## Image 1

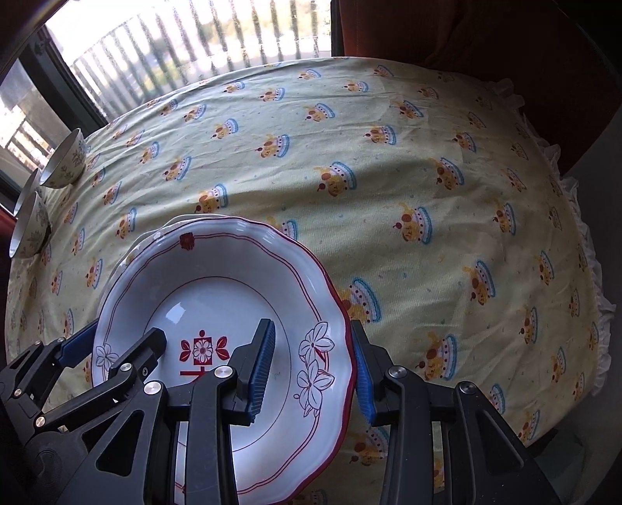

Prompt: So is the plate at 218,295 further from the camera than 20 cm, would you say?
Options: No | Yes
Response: No

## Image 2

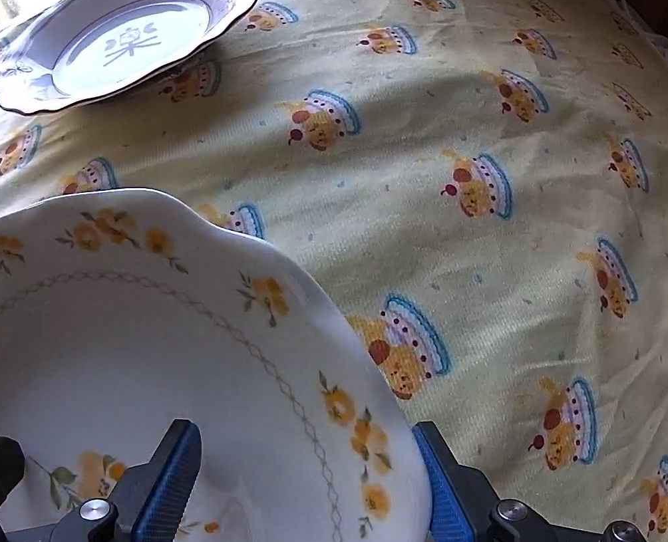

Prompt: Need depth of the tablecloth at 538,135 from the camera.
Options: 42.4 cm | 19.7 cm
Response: 19.7 cm

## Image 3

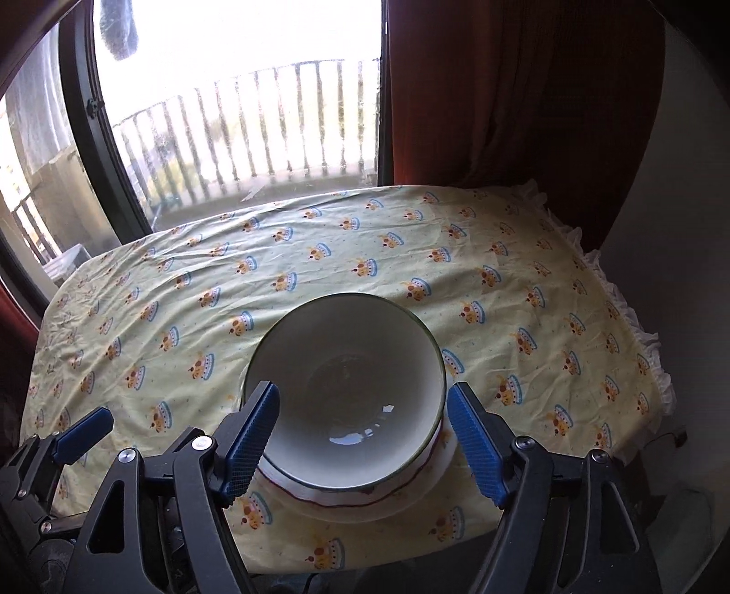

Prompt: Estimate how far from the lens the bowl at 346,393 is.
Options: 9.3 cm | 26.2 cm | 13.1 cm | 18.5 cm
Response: 18.5 cm

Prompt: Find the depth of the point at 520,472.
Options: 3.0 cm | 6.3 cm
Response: 6.3 cm

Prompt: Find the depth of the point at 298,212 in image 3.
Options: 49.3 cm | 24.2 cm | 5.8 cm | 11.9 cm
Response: 49.3 cm

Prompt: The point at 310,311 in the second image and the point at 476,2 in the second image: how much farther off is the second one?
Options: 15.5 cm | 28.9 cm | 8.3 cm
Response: 15.5 cm

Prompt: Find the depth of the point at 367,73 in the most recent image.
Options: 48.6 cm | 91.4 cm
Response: 48.6 cm

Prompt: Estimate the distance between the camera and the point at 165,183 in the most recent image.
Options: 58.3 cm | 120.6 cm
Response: 58.3 cm

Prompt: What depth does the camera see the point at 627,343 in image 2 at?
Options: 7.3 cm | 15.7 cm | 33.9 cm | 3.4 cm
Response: 15.7 cm

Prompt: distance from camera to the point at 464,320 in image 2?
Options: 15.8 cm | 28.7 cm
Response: 15.8 cm

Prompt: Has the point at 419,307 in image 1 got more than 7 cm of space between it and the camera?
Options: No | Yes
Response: Yes

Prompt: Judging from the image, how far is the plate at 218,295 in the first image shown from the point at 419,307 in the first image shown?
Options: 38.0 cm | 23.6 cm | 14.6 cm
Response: 14.6 cm

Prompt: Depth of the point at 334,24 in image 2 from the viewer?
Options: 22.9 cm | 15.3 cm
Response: 22.9 cm

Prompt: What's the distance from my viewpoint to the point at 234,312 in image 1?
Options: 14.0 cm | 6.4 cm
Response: 14.0 cm

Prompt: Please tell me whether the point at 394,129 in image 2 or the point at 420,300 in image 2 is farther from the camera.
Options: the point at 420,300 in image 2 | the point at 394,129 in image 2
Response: the point at 394,129 in image 2

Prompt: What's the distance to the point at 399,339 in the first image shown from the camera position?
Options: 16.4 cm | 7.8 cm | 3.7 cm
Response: 16.4 cm

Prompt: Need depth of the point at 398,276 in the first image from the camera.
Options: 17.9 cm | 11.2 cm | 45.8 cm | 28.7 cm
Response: 17.9 cm

